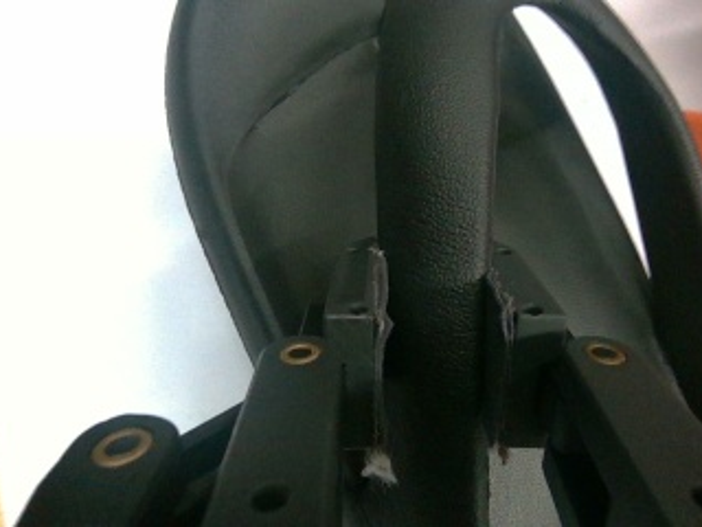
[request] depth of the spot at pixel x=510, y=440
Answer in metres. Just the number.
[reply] 0.079
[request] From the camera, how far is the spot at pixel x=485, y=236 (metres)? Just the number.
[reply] 0.089
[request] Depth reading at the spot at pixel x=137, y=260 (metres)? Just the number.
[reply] 0.170
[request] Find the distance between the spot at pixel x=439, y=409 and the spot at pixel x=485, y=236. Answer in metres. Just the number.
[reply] 0.034
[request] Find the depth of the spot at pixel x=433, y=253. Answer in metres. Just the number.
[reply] 0.088
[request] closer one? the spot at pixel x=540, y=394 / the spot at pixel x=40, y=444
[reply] spot at pixel x=540, y=394
